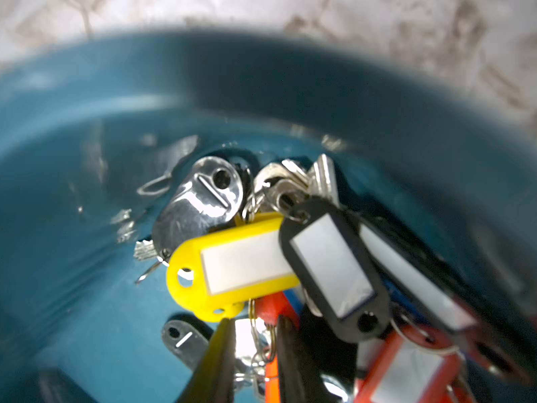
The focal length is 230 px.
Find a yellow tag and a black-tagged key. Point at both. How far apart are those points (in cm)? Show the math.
Yellow tag: pixel (235, 259), depth ≈ 7.4 cm
Black-tagged key: pixel (327, 255), depth ≈ 6.9 cm
Gap in the image plane ≈ 2.9 cm
Depth gap = 7.4 − 6.9 = 0.5 cm
Distance = √(gap in the image plane² + depth gap²) = √(2.9² + 0.5²) = 2.9 cm
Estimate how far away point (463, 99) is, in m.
0.07
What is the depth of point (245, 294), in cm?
7.4
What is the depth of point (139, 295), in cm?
11.1
